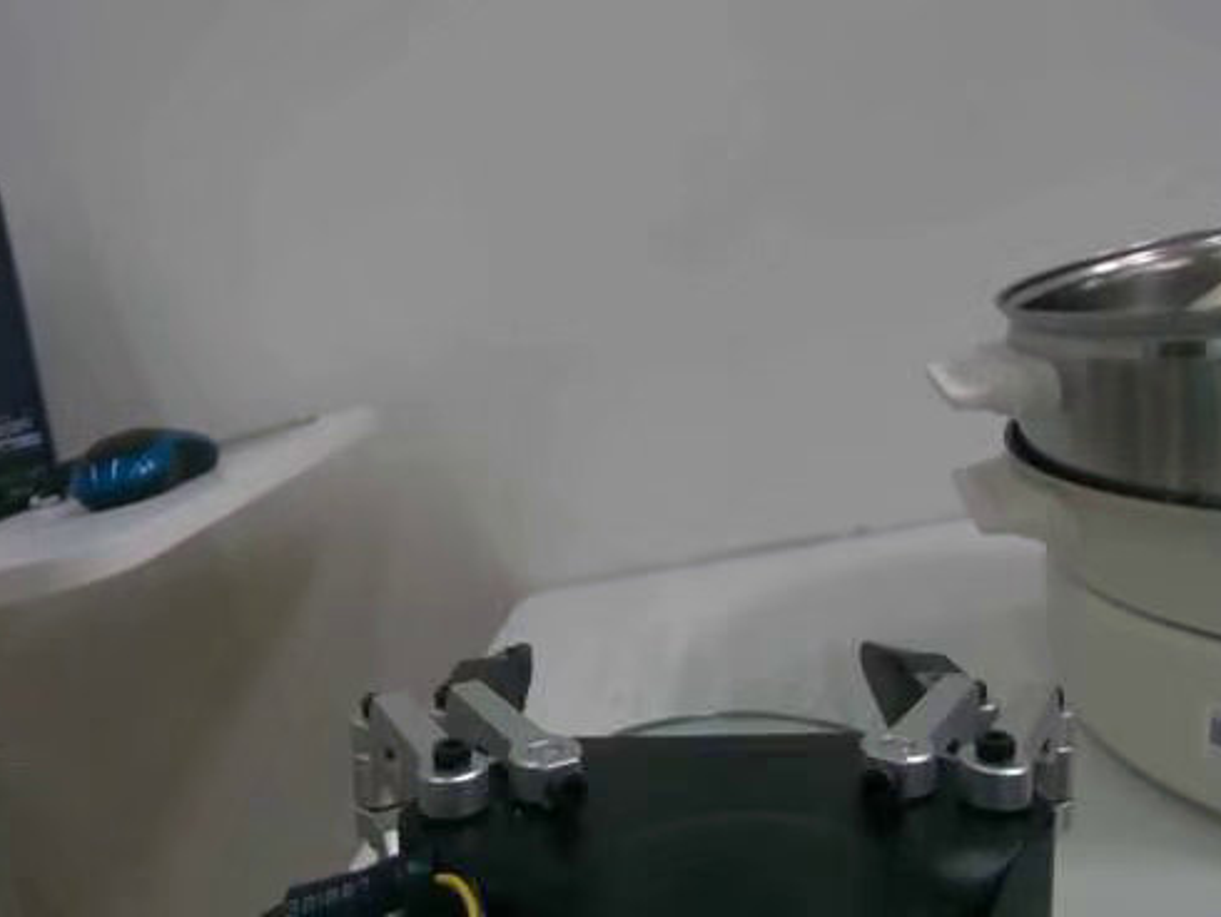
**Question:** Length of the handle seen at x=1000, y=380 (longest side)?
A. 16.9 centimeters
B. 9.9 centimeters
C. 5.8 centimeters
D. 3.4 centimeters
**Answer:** C.

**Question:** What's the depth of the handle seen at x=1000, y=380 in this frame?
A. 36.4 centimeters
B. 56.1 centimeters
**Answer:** A.

